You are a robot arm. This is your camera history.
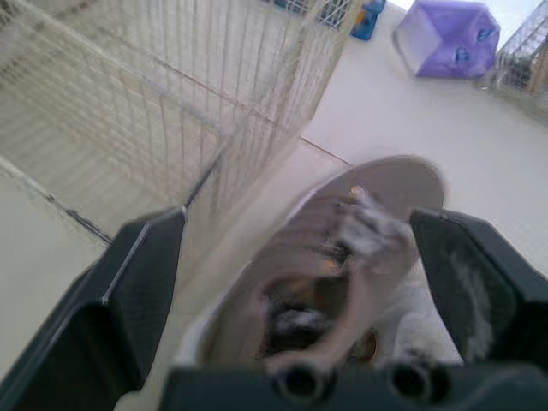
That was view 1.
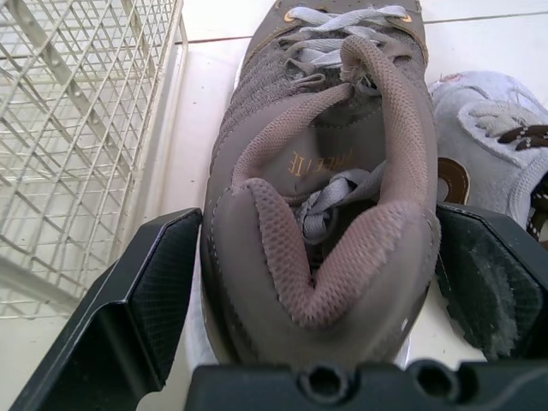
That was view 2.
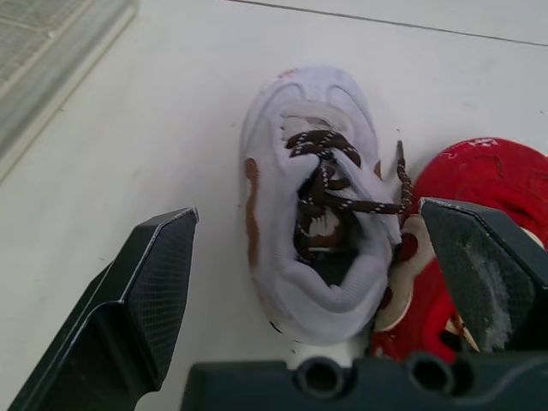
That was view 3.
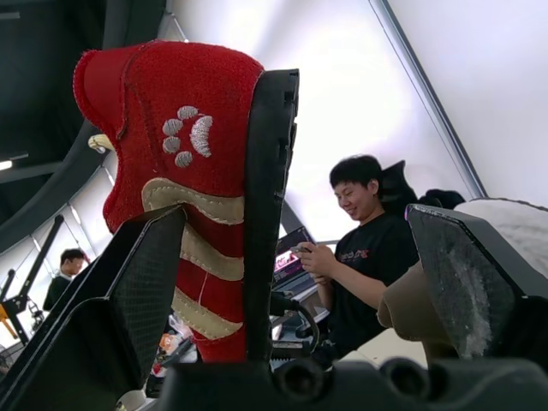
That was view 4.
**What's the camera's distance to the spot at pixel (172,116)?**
98 mm.

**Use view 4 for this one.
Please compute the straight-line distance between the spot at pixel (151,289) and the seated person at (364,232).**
957 mm.

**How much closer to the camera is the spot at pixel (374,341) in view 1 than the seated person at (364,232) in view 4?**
758 mm.

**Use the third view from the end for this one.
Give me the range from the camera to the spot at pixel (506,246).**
65 mm.

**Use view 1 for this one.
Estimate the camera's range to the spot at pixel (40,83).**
327 mm.

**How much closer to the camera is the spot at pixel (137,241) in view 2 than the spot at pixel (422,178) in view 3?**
90 mm.

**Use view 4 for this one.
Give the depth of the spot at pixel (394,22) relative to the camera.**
1021 mm.

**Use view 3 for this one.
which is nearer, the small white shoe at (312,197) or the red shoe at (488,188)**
The small white shoe.

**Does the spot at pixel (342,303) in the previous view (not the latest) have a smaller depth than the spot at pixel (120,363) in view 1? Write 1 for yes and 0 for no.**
0

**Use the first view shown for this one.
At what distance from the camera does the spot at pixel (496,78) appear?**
444 mm.

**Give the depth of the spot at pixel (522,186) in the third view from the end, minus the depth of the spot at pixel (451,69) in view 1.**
-315 mm.

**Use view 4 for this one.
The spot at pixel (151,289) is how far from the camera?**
78 mm.

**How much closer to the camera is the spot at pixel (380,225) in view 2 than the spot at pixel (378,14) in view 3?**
200 mm.

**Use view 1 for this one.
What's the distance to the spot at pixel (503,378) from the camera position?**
47 mm.

